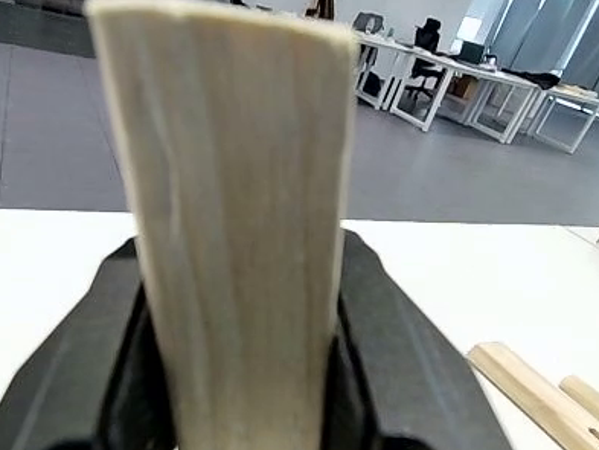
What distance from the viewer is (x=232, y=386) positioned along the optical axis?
6.7 centimetres

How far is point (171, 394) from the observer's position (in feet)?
0.222

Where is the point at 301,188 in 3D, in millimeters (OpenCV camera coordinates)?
(0, -5, 58)

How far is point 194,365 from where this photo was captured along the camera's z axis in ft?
0.213

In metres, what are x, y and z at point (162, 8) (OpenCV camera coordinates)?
(-0.015, -0.024, 0.049)

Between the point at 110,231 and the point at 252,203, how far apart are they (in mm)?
430

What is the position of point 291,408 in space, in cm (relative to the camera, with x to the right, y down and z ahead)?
(-0.1, 2.7, 6.9)

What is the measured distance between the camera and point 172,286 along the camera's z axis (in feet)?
0.197

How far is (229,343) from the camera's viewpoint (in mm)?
64

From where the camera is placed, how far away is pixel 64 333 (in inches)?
2.33

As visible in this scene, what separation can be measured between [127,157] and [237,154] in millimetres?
13

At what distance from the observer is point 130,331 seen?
0.060 meters

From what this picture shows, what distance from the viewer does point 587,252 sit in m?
0.823

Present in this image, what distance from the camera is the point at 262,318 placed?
0.063m

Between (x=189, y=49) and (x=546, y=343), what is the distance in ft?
1.830

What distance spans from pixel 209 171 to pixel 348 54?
2.1 cm
